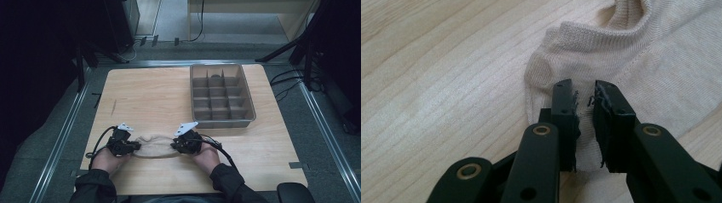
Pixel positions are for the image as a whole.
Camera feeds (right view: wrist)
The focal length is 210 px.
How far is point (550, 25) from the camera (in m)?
0.12
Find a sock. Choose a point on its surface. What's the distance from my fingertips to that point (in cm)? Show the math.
Where the fingertips would meet: pixel (582, 107), depth ≈ 11.2 cm
Sock: pixel (657, 52), depth ≈ 11.1 cm
Ahead = object depth - fingertip depth = 11.1 - 11.2 = -0.1 cm
Right of the fingertips ≈ 4.0 cm
Down from the fingertips ≈ -2.9 cm
Straight-line distance = √(ahead² + right² + down²) = √((-0.1)² + 4.0² + (-2.9)²) = 4.9 cm
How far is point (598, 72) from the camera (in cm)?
10.3
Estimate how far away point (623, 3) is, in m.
0.10
